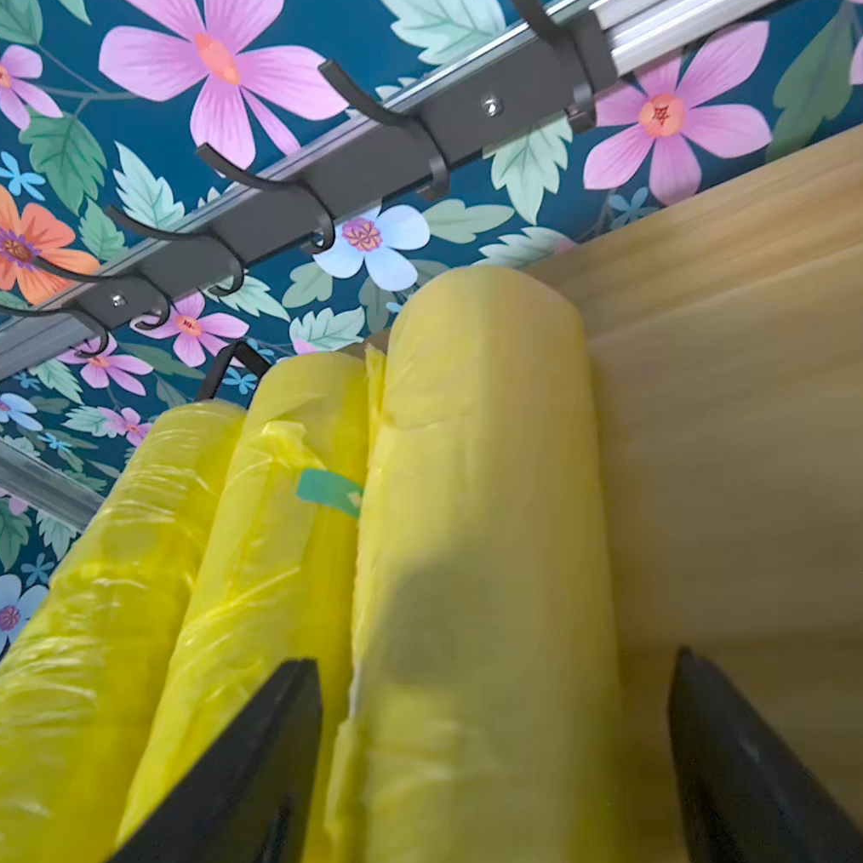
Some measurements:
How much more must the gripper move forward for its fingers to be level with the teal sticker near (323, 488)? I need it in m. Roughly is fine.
0.06 metres.
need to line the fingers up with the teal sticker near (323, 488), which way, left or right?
Left.
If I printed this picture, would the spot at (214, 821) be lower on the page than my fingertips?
Yes.
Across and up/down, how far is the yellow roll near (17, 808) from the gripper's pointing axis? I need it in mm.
101 millimetres to the left, 47 millimetres down.
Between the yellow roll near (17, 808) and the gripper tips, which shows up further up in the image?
The gripper tips.
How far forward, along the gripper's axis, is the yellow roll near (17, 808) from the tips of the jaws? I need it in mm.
7 millimetres.
